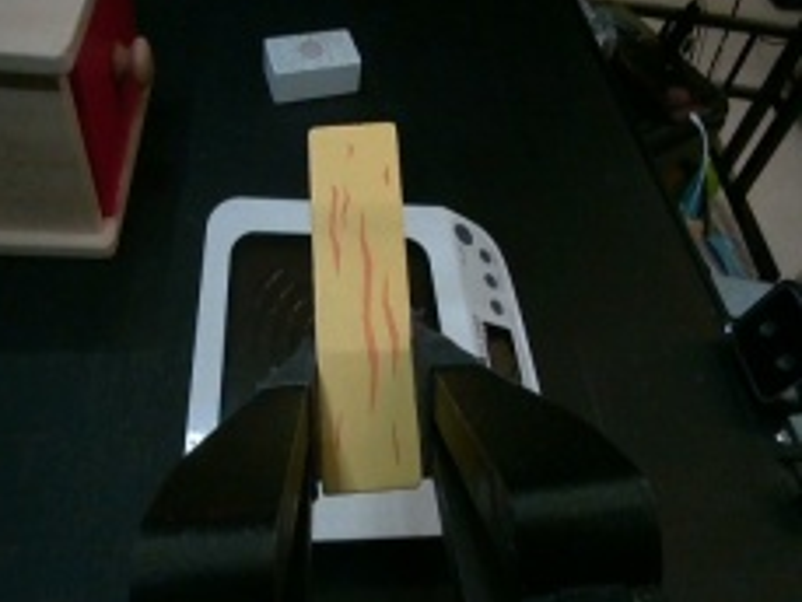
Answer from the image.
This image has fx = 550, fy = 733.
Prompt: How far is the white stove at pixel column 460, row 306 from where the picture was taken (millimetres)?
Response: 295 mm from the camera.

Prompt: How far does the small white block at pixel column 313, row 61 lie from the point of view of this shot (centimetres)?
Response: 41.3 cm from the camera.

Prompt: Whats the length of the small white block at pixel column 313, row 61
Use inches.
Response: My estimate is 2.8 in.

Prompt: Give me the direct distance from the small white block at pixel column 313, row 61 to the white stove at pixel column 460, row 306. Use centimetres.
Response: Around 19.8 cm, point to point.

